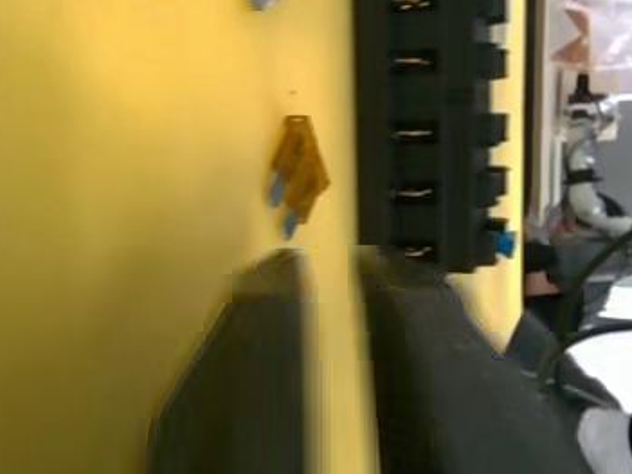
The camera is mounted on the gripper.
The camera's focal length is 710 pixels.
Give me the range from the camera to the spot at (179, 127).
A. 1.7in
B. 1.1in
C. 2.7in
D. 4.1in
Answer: D
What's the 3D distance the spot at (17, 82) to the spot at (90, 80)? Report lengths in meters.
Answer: 0.012m
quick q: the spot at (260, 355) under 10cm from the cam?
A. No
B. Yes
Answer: B
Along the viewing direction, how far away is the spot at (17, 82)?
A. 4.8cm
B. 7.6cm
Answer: B
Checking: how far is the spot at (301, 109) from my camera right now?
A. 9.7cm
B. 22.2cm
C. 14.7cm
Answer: C
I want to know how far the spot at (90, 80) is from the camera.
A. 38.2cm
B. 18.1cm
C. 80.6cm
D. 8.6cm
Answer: D
